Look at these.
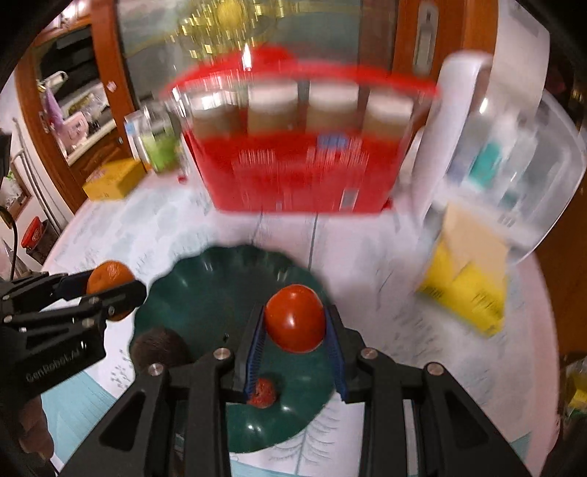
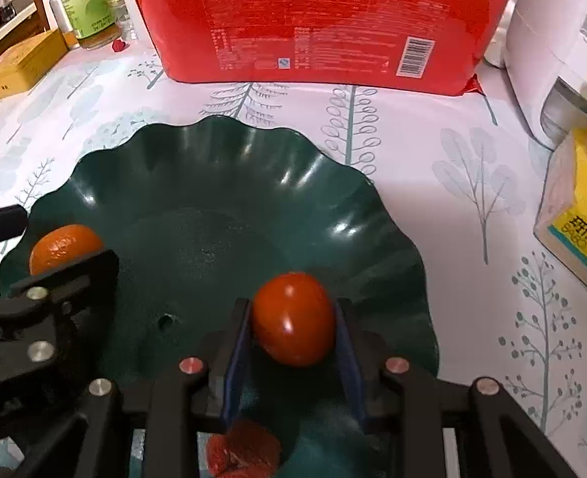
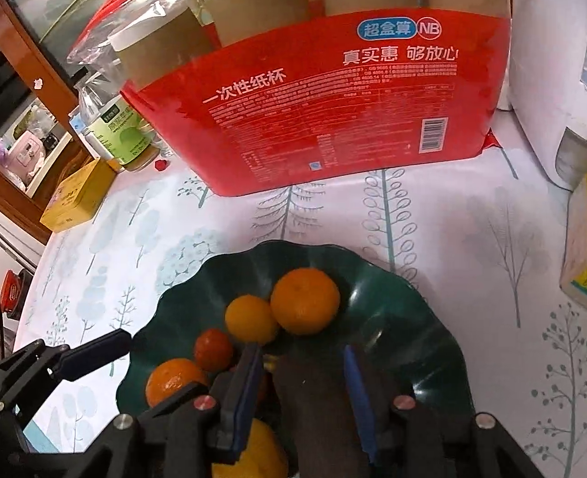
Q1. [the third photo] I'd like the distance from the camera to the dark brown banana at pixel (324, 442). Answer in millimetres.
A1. 97 mm

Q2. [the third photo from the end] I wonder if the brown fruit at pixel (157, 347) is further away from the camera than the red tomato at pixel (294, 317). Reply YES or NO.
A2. YES

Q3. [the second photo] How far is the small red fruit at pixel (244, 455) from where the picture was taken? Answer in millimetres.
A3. 93 mm

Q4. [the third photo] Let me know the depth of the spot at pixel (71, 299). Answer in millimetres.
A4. 286 mm

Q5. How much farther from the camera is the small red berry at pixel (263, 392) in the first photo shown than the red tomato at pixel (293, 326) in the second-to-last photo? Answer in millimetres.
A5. 69 mm

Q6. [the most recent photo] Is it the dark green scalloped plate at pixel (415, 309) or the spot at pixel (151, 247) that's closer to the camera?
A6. the dark green scalloped plate at pixel (415, 309)

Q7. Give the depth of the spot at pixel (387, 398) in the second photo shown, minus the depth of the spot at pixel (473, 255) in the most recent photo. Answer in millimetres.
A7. -100 mm

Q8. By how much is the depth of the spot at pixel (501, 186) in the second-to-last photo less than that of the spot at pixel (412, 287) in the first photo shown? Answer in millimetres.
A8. 83 mm

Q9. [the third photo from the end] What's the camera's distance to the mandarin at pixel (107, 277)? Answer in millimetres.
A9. 118 mm

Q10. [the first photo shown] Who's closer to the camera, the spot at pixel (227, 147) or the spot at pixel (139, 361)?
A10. the spot at pixel (139, 361)

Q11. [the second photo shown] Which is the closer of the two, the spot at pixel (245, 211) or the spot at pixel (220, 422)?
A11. the spot at pixel (220, 422)

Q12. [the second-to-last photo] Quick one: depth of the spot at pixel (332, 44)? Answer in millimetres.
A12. 188 mm

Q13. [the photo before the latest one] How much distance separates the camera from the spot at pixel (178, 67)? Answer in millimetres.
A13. 215 mm

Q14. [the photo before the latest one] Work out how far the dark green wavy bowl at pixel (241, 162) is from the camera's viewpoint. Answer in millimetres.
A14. 169 mm

